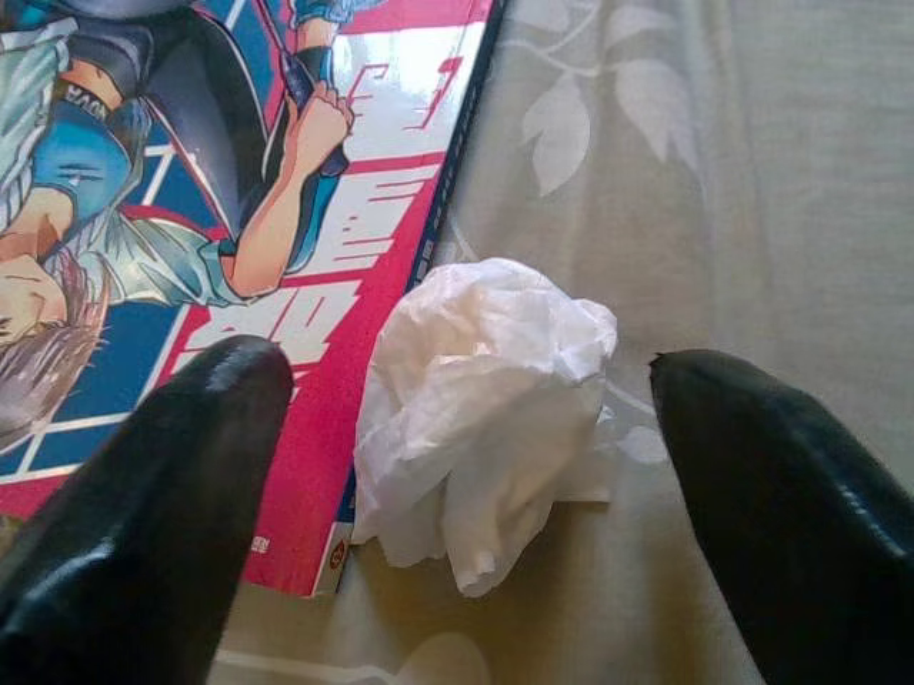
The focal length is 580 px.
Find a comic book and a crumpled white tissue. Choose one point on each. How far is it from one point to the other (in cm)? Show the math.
Comic book: at (216, 271), depth ≈ 13.8 cm
Crumpled white tissue: at (486, 415), depth ≈ 9.0 cm
Offset in the image plane ≈ 6.9 cm
Depth offset = 13.8 − 9.0 = 4.8 cm
Straight-line distance = √(offset in the image plane² + depth offset²) = √(6.9² + 4.8²) = 8.4 cm
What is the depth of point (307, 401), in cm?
13.0
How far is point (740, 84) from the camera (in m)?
0.165
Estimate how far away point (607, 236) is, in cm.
14.7
